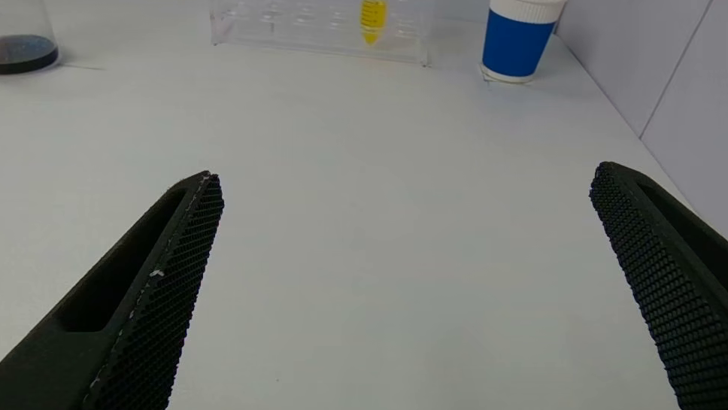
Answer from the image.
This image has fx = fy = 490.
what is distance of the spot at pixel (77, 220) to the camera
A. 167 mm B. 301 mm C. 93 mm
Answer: B
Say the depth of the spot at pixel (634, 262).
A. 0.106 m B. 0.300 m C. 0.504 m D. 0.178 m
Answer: A
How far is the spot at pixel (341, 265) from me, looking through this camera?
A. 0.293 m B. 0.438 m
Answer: A
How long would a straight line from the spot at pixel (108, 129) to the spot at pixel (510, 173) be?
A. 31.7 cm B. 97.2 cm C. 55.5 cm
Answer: A
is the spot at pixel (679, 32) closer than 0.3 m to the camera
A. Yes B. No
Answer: B
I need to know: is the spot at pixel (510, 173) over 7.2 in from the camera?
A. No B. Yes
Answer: B
